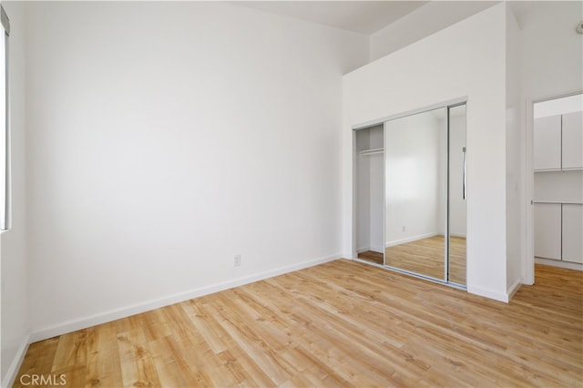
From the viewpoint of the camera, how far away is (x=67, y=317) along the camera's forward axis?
7.33 feet

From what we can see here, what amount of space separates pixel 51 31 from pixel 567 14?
195 inches

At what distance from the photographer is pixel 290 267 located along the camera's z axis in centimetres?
363

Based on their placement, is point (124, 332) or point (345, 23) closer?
point (124, 332)

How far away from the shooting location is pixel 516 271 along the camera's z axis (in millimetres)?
2963

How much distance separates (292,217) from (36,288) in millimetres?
2570

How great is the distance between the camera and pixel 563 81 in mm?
2912

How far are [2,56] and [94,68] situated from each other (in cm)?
72

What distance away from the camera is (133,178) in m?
2.51

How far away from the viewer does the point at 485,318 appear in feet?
7.55

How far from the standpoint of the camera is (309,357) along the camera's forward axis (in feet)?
5.98

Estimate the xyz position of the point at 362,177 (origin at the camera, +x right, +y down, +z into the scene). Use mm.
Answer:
(1153, -275, 4422)

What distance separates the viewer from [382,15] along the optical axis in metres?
3.97

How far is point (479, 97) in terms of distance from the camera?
274 centimetres

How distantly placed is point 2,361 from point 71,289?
83 centimetres

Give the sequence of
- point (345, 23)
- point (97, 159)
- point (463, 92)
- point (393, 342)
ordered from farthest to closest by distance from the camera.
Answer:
point (345, 23)
point (463, 92)
point (97, 159)
point (393, 342)

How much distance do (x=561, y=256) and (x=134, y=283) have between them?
5289mm

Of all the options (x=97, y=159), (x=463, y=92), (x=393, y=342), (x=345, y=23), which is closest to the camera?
(x=393, y=342)

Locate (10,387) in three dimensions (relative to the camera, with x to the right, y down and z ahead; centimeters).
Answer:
(-163, 112, 157)

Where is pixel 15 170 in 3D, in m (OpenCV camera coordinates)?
(-1.89, -0.16, 1.85)

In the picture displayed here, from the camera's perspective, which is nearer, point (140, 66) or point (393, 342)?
point (393, 342)

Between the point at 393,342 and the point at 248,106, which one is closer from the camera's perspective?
the point at 393,342

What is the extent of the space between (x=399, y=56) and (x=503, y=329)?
10.1ft
